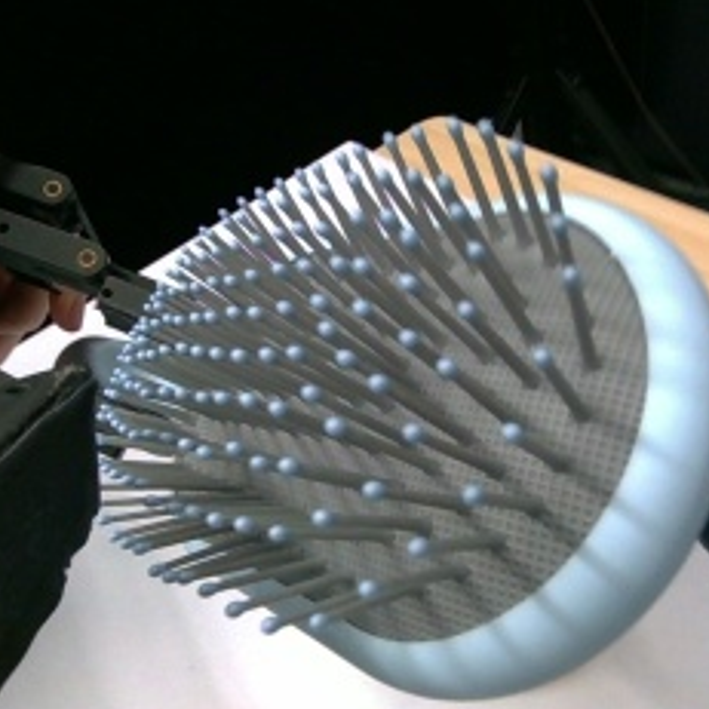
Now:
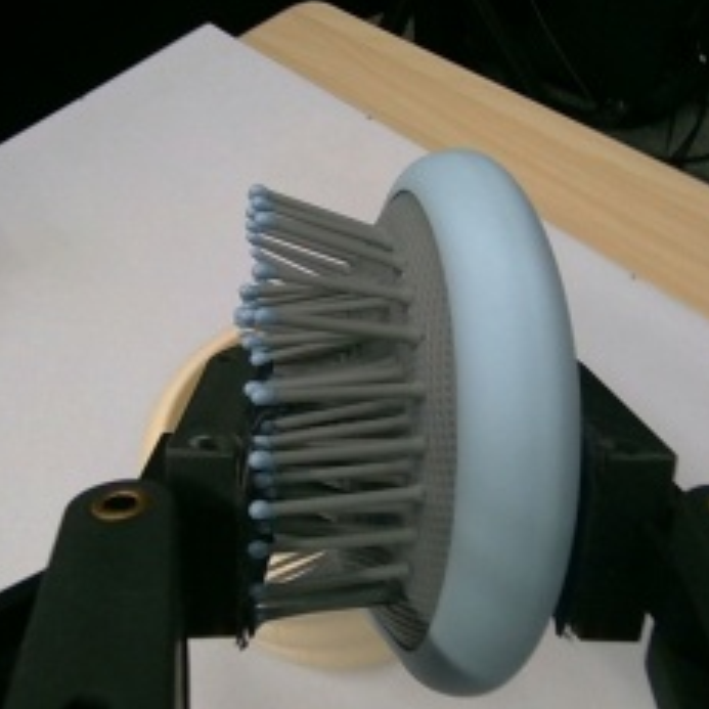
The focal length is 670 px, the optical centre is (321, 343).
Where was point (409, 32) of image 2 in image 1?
[518, 133]
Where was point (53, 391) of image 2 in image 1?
hidden
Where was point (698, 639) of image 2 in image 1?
on the gripper
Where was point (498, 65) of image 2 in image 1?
[607, 159]
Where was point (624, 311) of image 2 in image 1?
out of view
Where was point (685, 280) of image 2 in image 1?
out of view
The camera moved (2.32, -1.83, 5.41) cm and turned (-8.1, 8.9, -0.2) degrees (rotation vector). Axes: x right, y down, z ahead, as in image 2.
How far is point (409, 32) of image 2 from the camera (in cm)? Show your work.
Same point in image 1: (518, 133)
Lens distortion: small
With the camera's turn undone = (518, 133) rotated by (8.1, -8.9, 0.2) degrees = (417, 33)
Parallax in x = 417 − 409 = 8 px, too small to triangulate
Depth by eye ≈ 140.8 cm
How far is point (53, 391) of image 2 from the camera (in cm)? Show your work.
Same point in image 1: hidden, so can't triangulate
Depth by eye ≈ 35.0 cm
